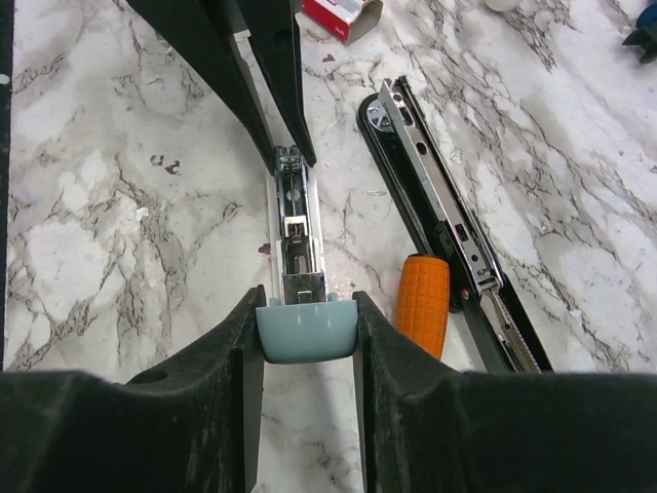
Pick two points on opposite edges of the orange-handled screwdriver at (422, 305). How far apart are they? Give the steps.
Actual size ≈ 2.6 cm
Edges: (397, 302), (447, 308)
Size in the image = √((447 - 397)² + (308 - 302)²) = 50 px
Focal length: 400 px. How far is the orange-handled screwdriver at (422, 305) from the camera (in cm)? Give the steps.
Depth = focal length · actual size / size in the image = 400 · 2.6 / 50 = 20.8 cm
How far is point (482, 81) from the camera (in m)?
0.30
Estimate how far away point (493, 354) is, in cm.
20.7
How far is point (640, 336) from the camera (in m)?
0.24
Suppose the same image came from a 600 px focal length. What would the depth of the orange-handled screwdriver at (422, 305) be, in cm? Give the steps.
Depth = focal length · actual size / size in the image = 600 · 2.6 / 50 = 31.2 cm
